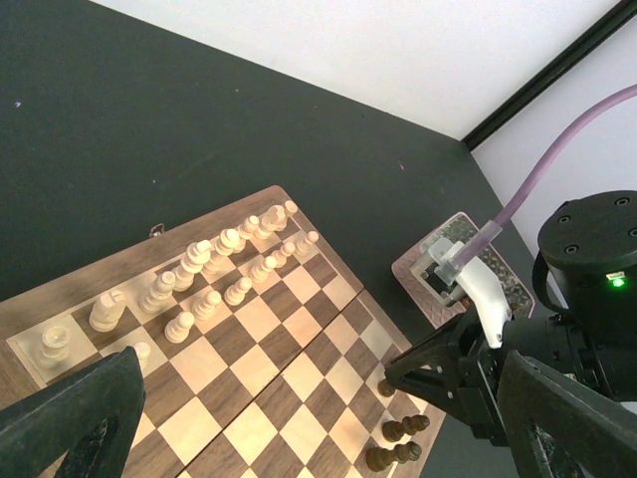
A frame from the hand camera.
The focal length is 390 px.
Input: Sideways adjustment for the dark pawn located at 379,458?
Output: right 1.7 in
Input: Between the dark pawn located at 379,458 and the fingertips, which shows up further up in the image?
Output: the fingertips
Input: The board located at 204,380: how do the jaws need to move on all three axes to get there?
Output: left 3.2 in, down 5.1 in, forward 4.9 in
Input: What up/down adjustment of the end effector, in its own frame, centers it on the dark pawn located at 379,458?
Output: down 8.1 in
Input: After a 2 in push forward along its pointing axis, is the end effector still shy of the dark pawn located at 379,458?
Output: yes
